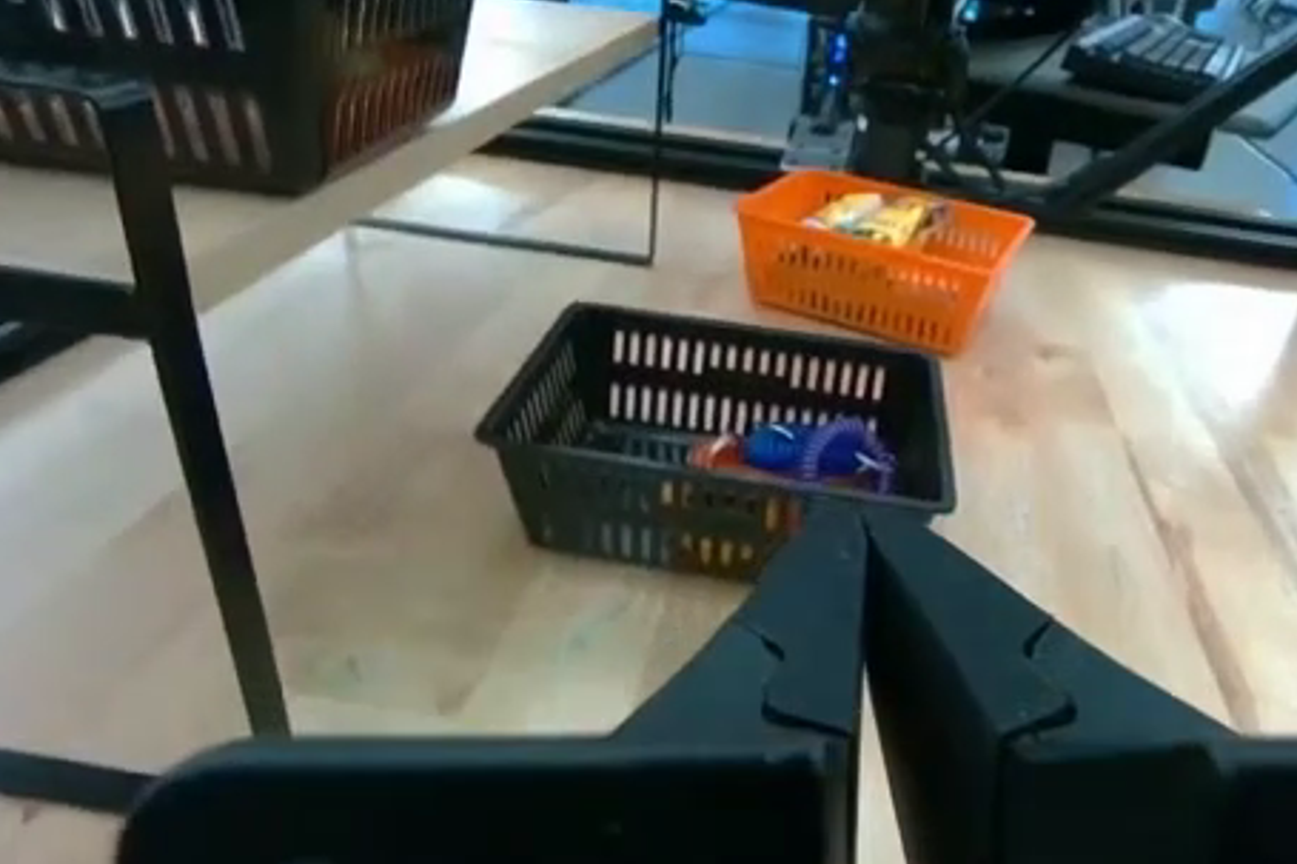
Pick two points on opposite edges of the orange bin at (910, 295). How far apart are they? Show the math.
Real span: about 14.9 cm
Edges: (739, 223), (997, 288)
Apparent span = sqrt((997 - 739)^2 + (288 - 223)^2) = 266 px
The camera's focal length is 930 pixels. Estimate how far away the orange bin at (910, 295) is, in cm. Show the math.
Distance from the camera = focal length * real span / apparent span = 930 * 14.9 / 266 = 52.1 cm
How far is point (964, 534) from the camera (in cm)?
37.9
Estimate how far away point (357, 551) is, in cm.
33.4
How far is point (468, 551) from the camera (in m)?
0.340
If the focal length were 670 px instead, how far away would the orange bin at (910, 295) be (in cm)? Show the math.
Distance from the camera = focal length * real span / apparent span = 670 * 14.9 / 266 = 37.5 cm
